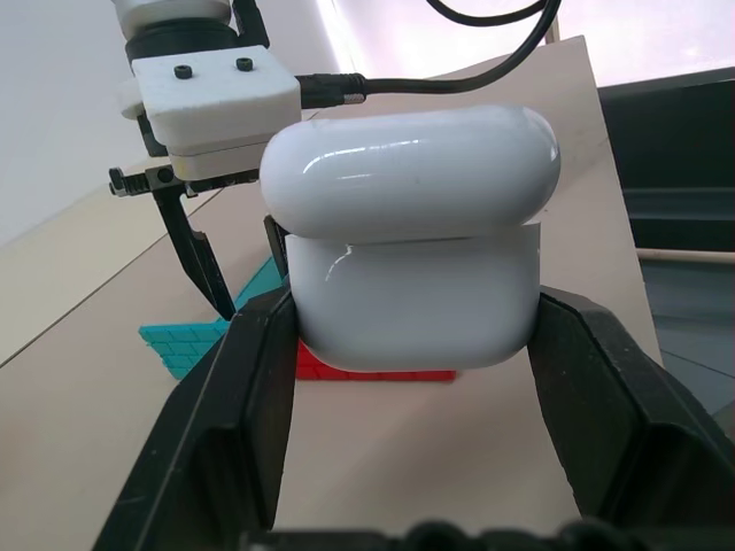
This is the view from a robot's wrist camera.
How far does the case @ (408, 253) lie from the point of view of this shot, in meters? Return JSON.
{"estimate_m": 0.082}
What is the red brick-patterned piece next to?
It is next to the teal brick-patterned piece.
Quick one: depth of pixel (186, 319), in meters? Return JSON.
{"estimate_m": 0.267}
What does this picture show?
A black gripper holds a glossy white rounded object above a pale table, with another robot arm and teal and red brick-patterned pieces behind it.
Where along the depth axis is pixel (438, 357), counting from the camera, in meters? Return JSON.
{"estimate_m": 0.086}
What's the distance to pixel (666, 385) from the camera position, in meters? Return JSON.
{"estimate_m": 0.062}
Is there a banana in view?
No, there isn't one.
